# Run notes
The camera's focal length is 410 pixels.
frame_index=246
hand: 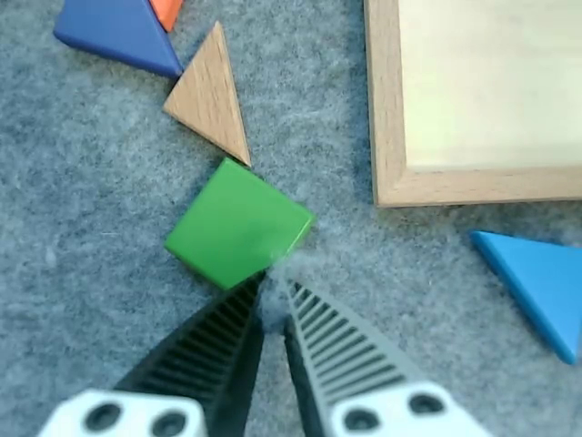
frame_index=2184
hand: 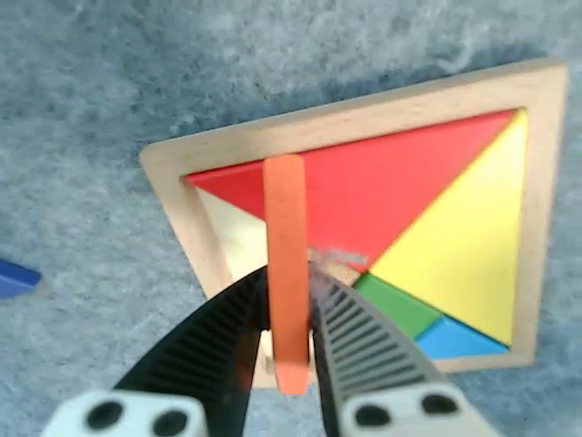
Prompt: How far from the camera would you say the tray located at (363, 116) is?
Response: About 11.5 centimeters.

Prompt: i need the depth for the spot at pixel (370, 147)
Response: About 12.0 centimeters.

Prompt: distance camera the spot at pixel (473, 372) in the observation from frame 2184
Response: About 18.5 centimeters.

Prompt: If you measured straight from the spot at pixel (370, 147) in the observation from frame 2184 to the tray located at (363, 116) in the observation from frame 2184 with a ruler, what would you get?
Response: About 1.0 centimeters.

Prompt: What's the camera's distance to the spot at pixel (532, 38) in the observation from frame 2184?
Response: About 10.9 centimeters.

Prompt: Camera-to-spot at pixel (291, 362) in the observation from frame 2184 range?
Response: About 10.8 centimeters.

